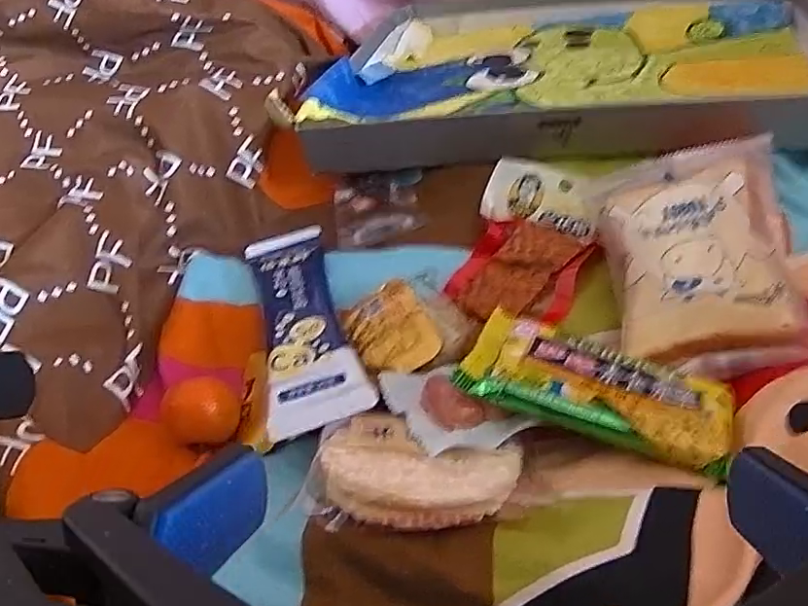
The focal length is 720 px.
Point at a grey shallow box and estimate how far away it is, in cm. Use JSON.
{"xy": [588, 132], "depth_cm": 39.7}
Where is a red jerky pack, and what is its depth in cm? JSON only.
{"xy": [520, 259], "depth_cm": 36.8}
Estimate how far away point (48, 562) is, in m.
0.07
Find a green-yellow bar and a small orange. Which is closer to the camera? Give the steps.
Green-yellow bar: pixel (598, 392), depth ≈ 26.3 cm
Small orange: pixel (199, 409), depth ≈ 29.1 cm
Compare the depths: 26.3 < 29.1
Closer to the camera: green-yellow bar
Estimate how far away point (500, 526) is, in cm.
22.9
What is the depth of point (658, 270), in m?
0.32
